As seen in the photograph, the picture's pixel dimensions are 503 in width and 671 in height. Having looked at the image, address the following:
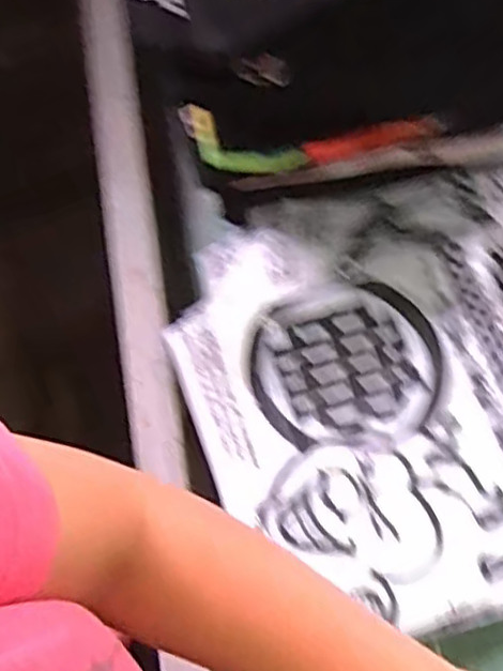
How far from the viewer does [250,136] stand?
555mm

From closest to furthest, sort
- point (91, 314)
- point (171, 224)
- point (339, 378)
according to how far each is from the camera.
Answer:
point (339, 378)
point (171, 224)
point (91, 314)

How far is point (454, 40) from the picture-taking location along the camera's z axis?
517 millimetres

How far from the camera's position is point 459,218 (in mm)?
587

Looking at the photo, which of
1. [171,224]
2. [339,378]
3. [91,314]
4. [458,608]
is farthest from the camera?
[91,314]

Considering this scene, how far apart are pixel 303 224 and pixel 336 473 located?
21.0cm

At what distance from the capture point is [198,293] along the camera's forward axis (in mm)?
604

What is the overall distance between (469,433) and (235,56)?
301mm

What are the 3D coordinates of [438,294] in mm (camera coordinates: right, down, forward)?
(143, -30, 556)

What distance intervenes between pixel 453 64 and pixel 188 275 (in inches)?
10.03

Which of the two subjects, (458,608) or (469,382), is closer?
(458,608)

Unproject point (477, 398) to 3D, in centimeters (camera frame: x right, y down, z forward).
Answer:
(16.5, 4.7, 52.4)

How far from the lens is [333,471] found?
1.607 feet

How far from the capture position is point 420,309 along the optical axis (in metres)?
0.552

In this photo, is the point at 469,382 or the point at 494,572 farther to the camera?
the point at 469,382

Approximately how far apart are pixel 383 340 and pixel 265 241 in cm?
12.8

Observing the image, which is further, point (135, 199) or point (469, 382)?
point (135, 199)

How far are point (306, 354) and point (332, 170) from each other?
0.543 feet

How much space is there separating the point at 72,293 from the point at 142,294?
147.7cm

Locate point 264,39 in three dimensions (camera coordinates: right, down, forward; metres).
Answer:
(0.010, -0.189, 0.490)

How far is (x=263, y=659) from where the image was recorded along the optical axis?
35.6cm

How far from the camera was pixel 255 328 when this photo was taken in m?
0.535

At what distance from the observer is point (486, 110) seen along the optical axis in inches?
22.80
